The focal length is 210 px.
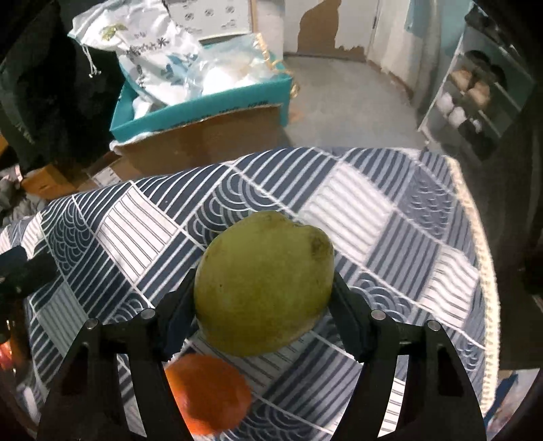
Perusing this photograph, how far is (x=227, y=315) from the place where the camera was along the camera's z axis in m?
0.08

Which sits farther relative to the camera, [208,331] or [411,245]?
[411,245]

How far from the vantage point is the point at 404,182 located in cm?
18.7

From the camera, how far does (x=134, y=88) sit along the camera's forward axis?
311 millimetres

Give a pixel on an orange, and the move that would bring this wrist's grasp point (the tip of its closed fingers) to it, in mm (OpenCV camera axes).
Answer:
(207, 393), offset (-35, 69, -38)

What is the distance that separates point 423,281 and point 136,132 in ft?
1.52

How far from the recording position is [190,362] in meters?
0.11

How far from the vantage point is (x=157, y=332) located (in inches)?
2.61

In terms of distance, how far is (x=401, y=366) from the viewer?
12.3cm

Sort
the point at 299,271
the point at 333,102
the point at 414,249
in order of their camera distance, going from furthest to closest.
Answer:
the point at 333,102, the point at 414,249, the point at 299,271

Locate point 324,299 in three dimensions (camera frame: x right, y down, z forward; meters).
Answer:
(0.030, 0.039, 0.093)

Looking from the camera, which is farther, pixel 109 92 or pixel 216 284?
pixel 109 92

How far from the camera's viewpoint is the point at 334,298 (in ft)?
0.31

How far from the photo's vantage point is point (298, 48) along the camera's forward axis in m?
1.08

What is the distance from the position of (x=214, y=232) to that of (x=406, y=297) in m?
0.19

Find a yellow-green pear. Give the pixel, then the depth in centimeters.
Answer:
[263,281], 8.3 centimeters

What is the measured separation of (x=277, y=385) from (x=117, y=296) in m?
0.17

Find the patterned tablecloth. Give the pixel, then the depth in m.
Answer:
[356, 210], 0.182 m

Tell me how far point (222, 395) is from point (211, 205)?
150 mm

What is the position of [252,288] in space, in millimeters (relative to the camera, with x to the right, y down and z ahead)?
(-4, 28, 82)
